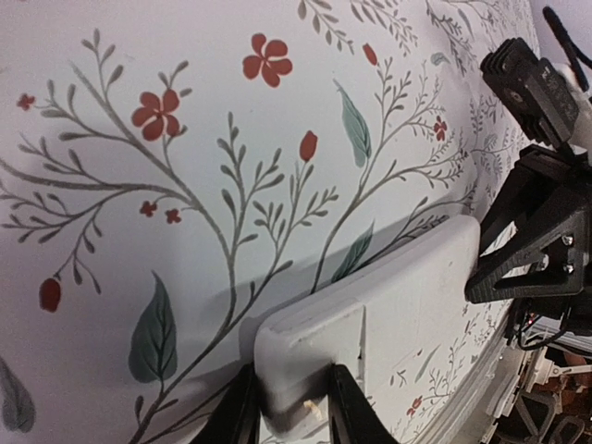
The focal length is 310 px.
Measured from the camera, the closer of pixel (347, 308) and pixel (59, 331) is pixel (59, 331).
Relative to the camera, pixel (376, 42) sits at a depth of 110 mm.
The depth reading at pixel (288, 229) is 96 mm.
